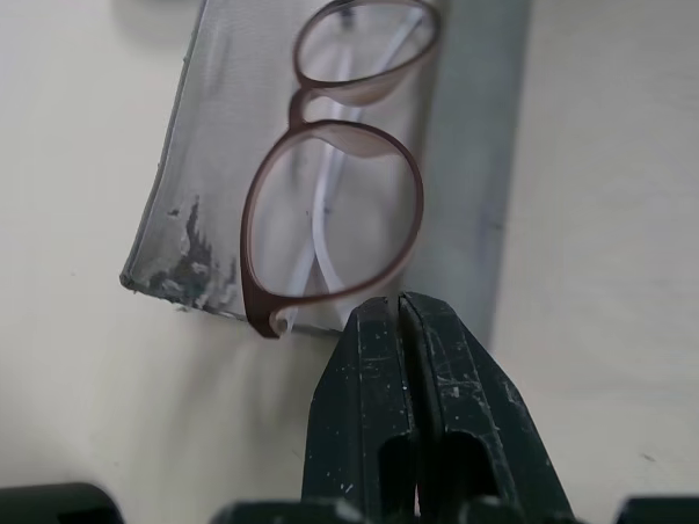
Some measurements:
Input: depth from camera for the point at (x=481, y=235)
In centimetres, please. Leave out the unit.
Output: 13.4
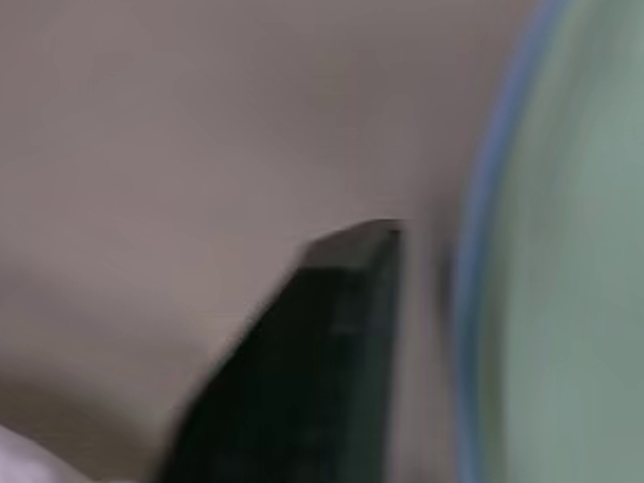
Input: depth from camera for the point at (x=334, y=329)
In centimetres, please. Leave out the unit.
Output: 7.5
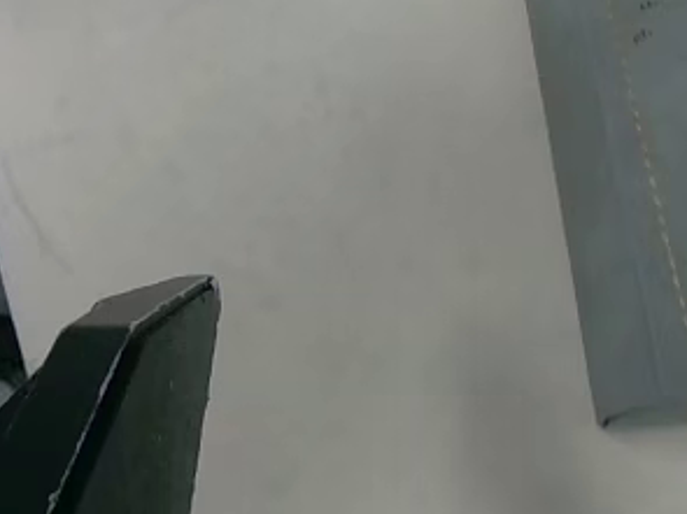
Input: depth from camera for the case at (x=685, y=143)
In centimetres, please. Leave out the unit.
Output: 16.5
